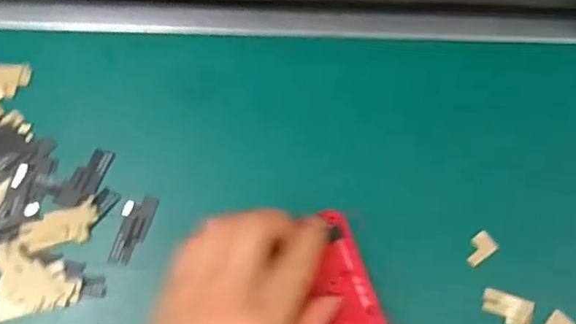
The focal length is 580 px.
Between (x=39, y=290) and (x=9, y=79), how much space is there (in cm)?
12.9

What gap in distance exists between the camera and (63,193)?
340mm

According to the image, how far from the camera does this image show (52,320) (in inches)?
13.03

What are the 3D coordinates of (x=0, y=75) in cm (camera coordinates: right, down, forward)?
(-17.5, -5.3, 35.7)

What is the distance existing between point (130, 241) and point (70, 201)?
0.04 meters

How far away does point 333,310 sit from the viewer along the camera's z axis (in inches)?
11.64

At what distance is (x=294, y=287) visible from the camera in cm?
28.4

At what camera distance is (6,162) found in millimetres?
344

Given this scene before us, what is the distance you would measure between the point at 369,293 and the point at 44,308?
177 millimetres

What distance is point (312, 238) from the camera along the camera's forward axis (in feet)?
0.99

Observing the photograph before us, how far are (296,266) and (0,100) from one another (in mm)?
208

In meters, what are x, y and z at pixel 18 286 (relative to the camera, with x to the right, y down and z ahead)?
(-0.149, 0.069, 0.325)

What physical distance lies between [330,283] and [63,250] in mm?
152

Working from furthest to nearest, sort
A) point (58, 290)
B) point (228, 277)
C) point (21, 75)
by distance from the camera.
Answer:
point (21, 75) > point (58, 290) > point (228, 277)

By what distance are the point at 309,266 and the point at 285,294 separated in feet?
0.07

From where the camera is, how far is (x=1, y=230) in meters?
0.33

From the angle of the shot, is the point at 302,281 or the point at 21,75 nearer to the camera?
the point at 302,281

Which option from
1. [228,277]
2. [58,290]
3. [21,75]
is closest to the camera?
[228,277]

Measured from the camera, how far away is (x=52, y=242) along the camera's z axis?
33.3 cm

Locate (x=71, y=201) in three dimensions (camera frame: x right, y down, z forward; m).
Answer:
(-0.125, 0.023, 0.339)

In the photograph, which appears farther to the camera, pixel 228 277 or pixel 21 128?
pixel 21 128

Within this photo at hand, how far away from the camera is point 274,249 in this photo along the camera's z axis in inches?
11.37
